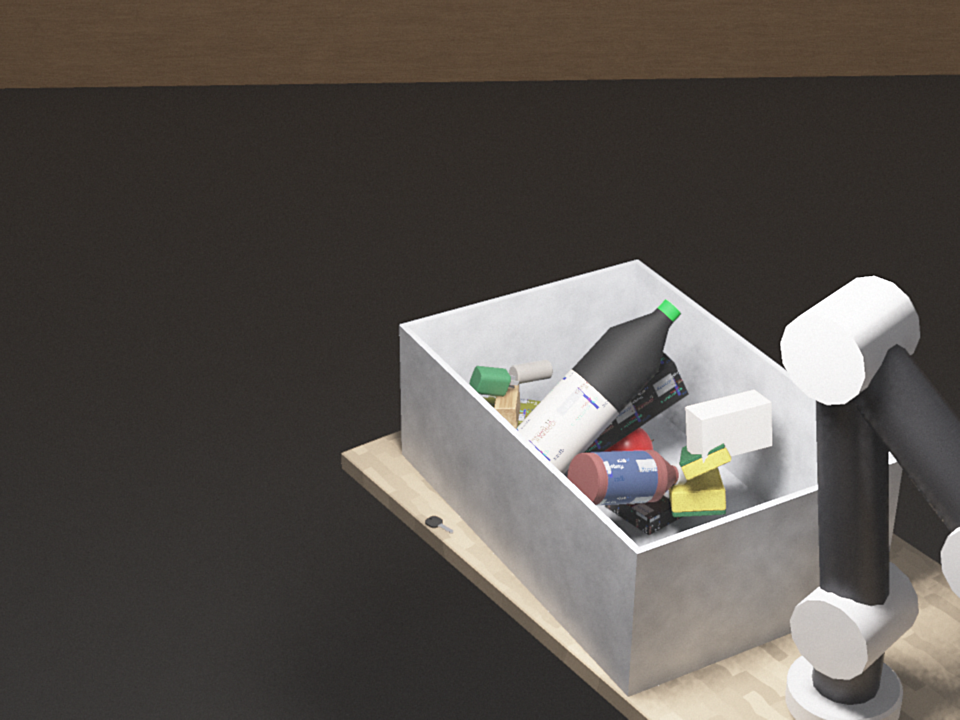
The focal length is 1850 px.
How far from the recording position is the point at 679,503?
248.0 centimetres

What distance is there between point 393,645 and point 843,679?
4.957 feet

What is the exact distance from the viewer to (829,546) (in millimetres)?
2106

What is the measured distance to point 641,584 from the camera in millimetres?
2171

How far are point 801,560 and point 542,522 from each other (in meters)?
0.33

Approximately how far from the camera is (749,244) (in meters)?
4.98

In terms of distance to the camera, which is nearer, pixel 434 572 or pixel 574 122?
pixel 434 572

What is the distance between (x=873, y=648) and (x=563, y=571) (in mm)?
409

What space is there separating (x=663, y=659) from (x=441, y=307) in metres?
2.49

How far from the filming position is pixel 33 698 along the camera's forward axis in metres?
3.42

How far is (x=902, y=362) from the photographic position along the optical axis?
1980 millimetres

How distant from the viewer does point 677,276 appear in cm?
482.4

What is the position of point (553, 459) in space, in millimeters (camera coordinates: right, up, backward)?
(97, -132, -2441)

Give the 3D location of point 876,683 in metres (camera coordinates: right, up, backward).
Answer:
(0.471, -0.385, -2.195)

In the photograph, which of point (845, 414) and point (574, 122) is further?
point (574, 122)

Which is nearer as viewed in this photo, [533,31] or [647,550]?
[647,550]

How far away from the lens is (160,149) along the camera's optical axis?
547.1cm

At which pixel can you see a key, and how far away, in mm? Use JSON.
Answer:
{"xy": [437, 523], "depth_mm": 2551}
